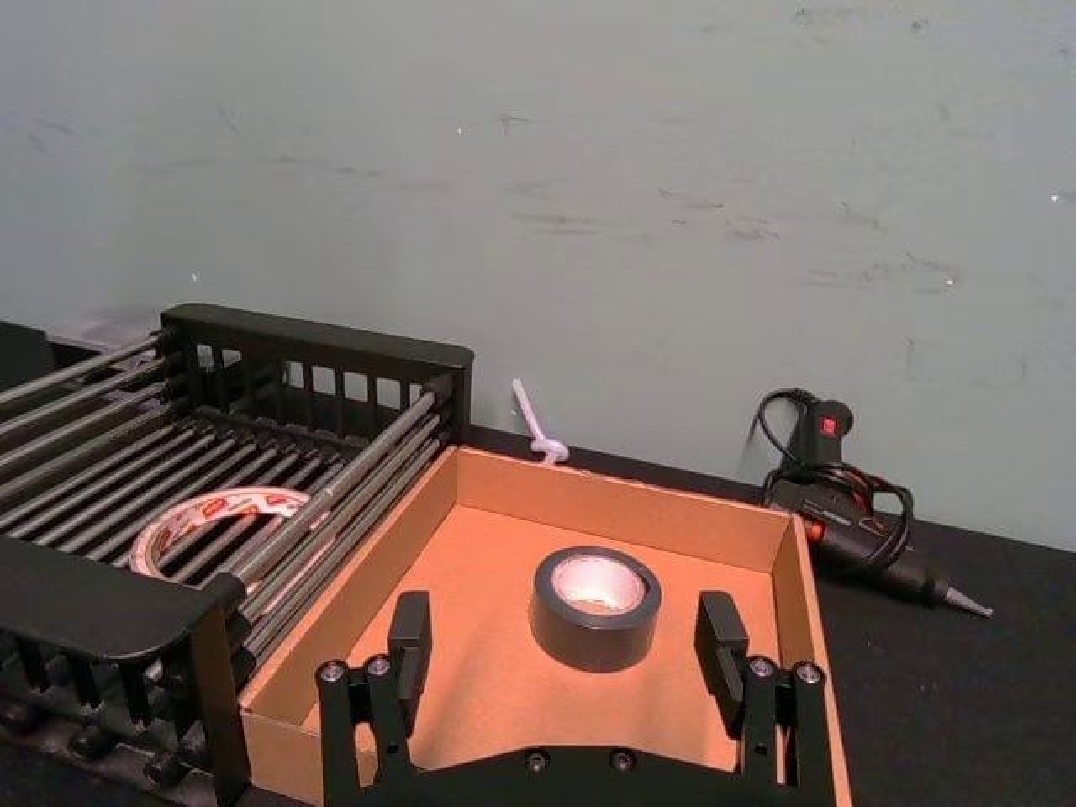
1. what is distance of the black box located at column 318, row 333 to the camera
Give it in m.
0.413
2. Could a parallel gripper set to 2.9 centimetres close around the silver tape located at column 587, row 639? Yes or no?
No
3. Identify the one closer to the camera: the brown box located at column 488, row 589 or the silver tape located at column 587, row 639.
silver tape
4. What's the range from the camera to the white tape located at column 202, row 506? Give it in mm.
345
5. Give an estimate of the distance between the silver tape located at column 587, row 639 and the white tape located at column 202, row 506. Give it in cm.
21.2
